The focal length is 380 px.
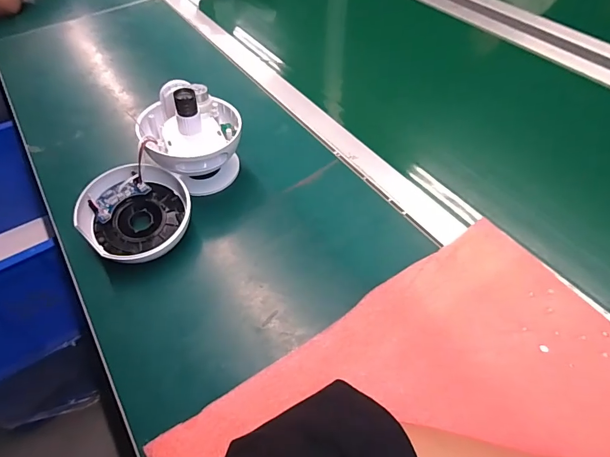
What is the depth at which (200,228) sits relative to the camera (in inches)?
17.38

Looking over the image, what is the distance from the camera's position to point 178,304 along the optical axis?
38.1 centimetres

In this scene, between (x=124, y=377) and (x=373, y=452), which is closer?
(x=373, y=452)

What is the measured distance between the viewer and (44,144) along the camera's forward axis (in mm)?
551

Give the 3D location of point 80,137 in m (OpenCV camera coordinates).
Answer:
(-0.327, -0.132, 0.556)

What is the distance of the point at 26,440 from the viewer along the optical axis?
901 millimetres

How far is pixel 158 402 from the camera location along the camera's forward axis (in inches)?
12.54

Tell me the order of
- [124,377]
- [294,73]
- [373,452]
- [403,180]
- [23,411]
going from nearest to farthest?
1. [373,452]
2. [124,377]
3. [403,180]
4. [23,411]
5. [294,73]

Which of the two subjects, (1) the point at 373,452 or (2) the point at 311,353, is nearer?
(1) the point at 373,452

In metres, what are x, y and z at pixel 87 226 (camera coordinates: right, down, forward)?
(-0.240, -0.002, 0.420)

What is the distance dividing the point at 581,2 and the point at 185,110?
5.399 feet

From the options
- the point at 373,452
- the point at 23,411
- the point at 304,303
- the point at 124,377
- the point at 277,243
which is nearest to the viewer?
the point at 373,452

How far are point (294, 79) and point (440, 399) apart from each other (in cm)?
118.7

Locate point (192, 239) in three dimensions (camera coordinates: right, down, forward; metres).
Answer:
(-0.127, 0.012, 0.432)

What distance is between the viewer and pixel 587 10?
1.376m

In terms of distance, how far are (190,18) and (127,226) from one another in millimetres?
560

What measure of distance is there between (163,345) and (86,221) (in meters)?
0.175

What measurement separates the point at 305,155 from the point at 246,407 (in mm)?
327

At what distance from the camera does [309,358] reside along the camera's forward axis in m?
0.343

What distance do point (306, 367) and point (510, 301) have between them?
206mm

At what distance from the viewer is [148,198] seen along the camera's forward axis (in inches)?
17.59

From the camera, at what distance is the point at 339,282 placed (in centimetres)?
40.9
